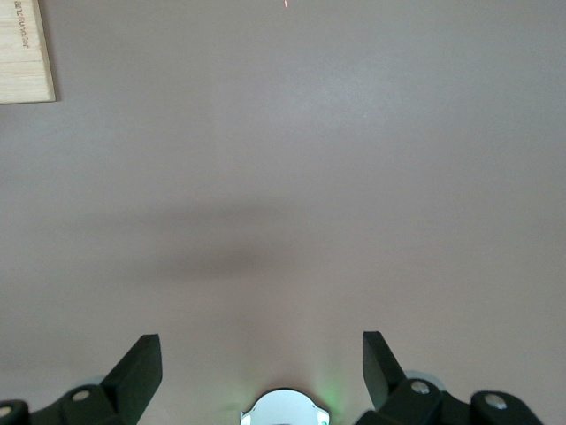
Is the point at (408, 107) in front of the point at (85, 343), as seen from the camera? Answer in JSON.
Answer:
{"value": true}
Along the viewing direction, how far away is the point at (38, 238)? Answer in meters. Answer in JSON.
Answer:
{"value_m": 0.658}
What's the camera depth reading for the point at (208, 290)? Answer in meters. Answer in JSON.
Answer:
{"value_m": 0.676}
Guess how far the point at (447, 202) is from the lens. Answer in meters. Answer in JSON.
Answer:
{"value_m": 0.636}
